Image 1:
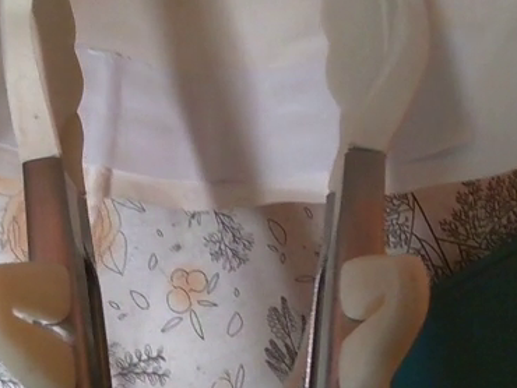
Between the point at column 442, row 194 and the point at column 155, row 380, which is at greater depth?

point at column 442, row 194

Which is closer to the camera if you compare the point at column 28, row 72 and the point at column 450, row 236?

point at column 28, row 72

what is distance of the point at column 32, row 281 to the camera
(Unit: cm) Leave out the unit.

7.0

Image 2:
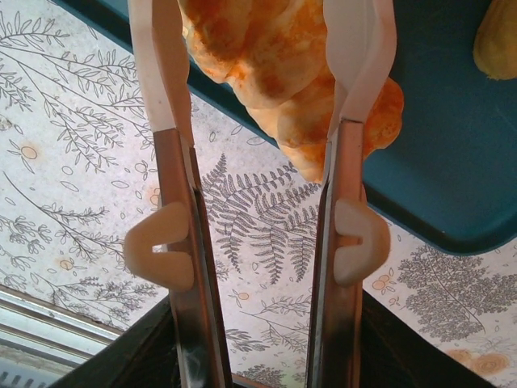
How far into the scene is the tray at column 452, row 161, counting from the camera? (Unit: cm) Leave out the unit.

19.0

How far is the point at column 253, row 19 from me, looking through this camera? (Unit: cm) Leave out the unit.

10.8

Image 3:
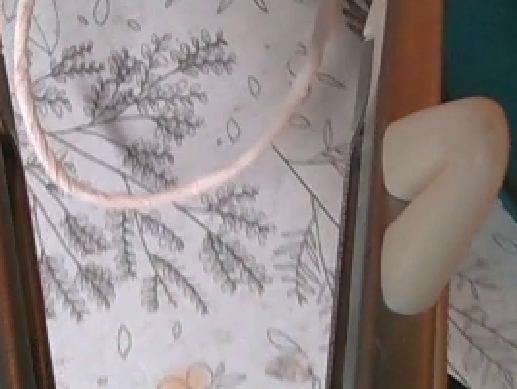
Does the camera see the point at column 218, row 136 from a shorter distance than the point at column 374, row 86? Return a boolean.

false

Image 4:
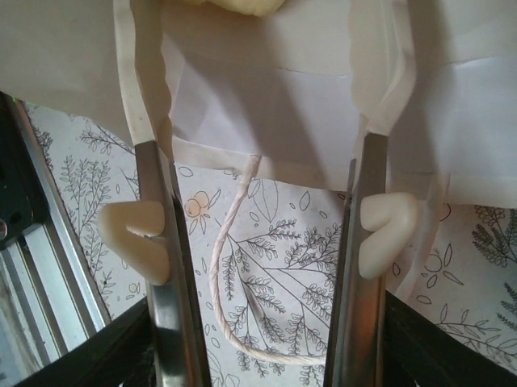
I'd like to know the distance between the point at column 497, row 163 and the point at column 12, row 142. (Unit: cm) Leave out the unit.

27.9

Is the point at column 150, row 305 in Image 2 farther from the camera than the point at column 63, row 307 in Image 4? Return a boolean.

true

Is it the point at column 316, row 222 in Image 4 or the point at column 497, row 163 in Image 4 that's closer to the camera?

point at column 497, row 163 in Image 4

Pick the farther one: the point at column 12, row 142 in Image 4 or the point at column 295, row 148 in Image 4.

point at column 12, row 142 in Image 4

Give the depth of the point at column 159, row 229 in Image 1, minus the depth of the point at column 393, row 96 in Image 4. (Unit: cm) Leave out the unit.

11.5

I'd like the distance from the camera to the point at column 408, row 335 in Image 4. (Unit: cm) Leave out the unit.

6.8

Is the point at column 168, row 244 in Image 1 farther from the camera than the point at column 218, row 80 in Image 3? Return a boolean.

false

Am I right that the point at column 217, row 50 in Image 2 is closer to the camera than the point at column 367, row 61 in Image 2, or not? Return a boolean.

false

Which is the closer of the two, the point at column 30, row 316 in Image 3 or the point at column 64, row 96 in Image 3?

point at column 30, row 316 in Image 3

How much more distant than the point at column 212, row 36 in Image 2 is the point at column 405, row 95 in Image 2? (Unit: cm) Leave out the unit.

6.3

